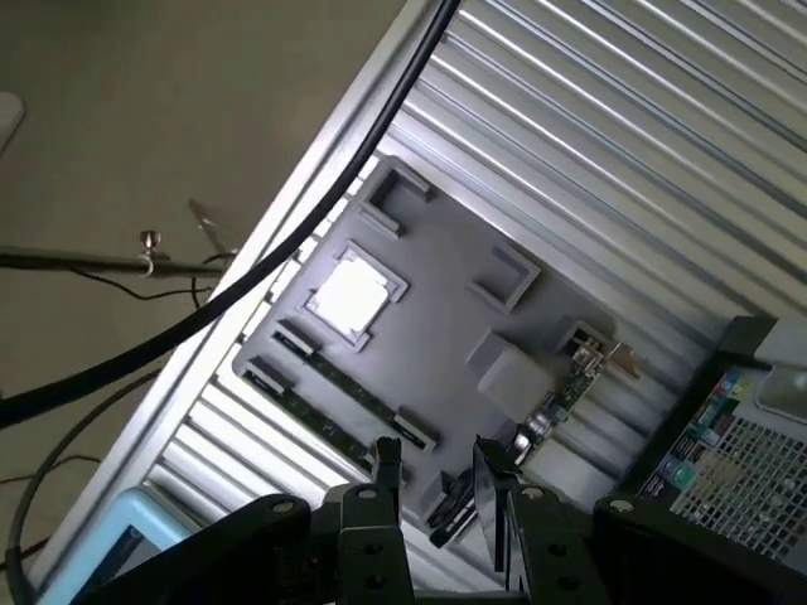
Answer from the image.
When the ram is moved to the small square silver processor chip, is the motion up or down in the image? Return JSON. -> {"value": "up"}
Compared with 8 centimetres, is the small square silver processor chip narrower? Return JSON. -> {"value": true}
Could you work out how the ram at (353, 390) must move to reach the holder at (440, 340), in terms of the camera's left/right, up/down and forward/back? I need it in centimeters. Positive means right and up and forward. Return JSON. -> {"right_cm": 6.4, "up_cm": 3.6, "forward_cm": 0.8}
